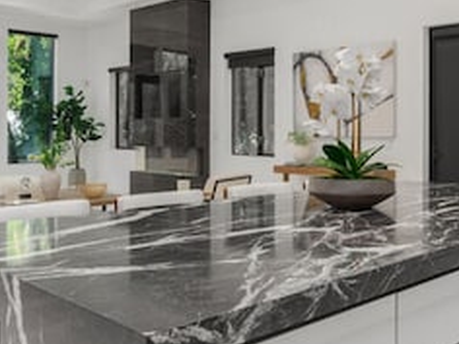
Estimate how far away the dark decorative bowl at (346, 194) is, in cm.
200.2
